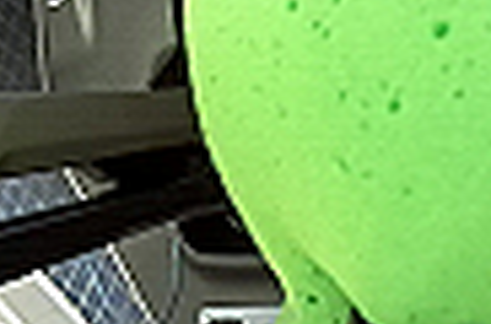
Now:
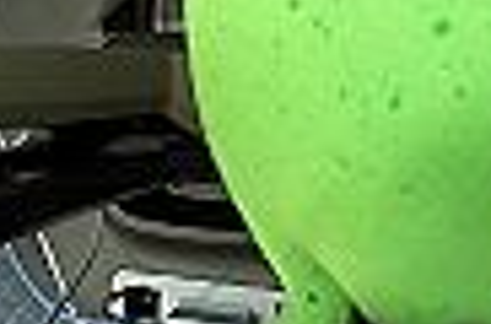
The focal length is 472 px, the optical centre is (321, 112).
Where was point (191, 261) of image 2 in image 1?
[264, 290]
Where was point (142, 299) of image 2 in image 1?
out of view
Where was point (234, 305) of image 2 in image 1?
out of view
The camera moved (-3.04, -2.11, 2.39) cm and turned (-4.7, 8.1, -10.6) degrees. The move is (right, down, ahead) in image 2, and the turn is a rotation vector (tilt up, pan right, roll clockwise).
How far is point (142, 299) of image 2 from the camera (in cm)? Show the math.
In image 1: out of view, so can't triangulate
Estimated depth ~ 44.2 cm
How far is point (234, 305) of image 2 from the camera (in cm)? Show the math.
In image 1: out of view, so can't triangulate
Estimated depth ~ 41.8 cm
